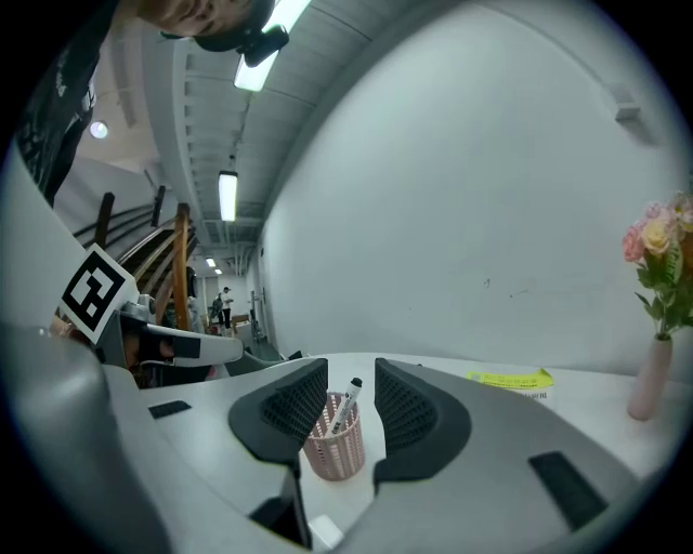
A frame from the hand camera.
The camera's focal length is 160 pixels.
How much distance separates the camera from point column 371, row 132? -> Approximately 607mm.
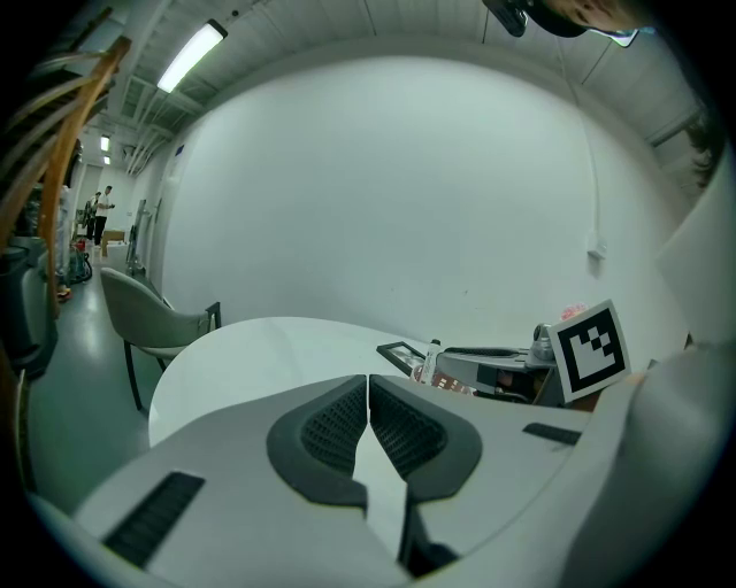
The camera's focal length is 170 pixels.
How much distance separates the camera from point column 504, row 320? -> Approximately 539mm.
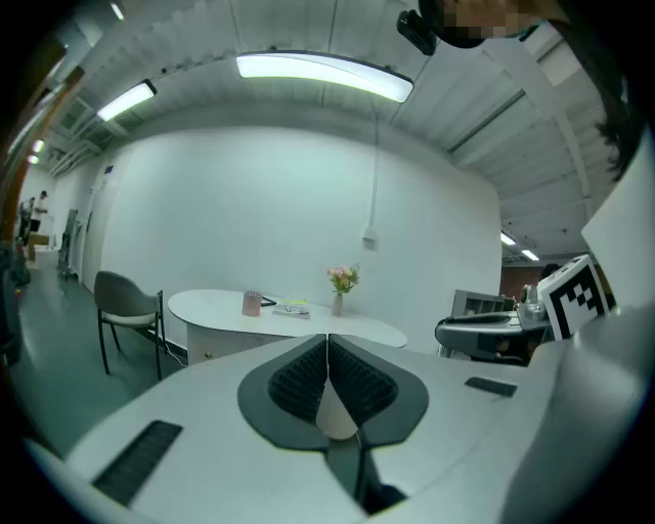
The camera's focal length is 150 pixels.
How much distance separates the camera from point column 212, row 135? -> Approximately 1092mm.
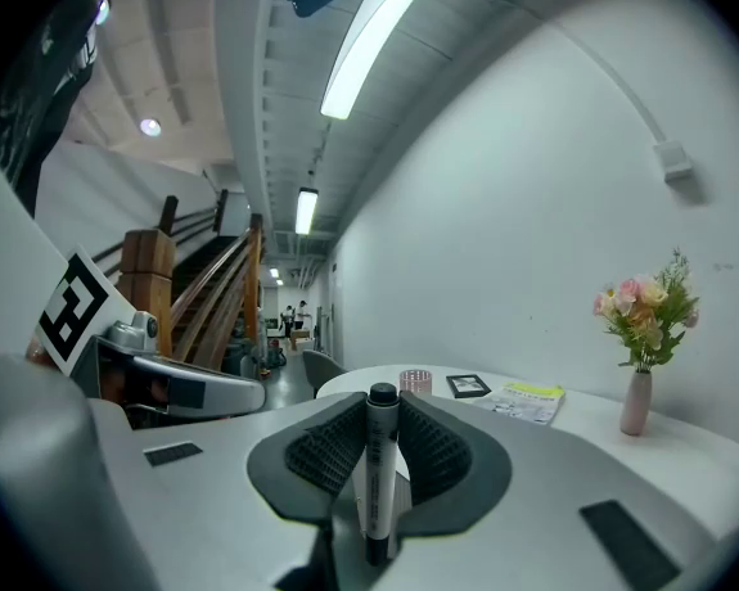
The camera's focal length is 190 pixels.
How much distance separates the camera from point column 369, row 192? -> Approximately 2074mm.
